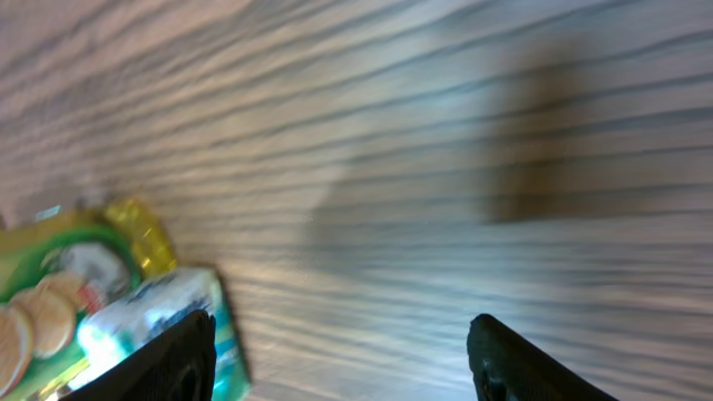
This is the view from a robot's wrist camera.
Compared with the jaws, the snack bag near (70,271) is off to the left.
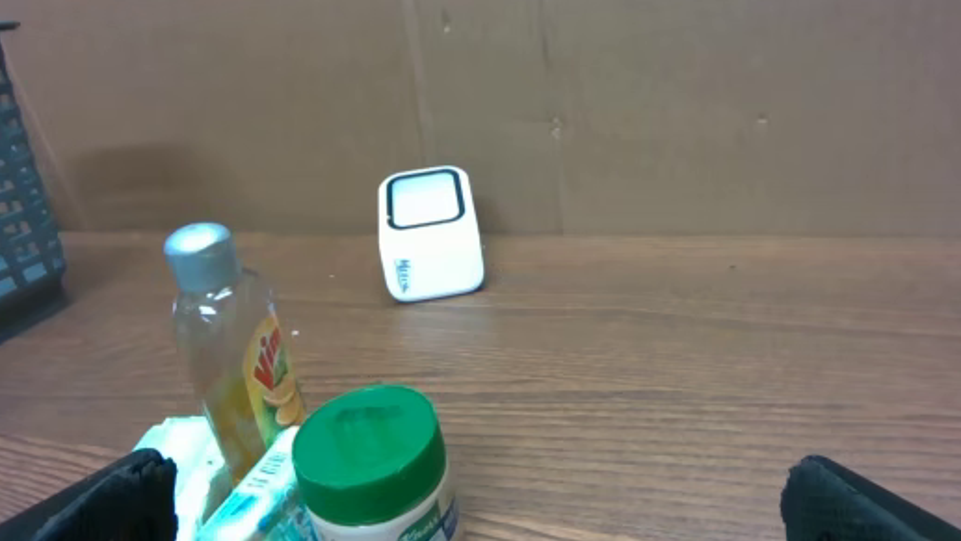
Compared with the jaws, the yellow bottle is off to the left.
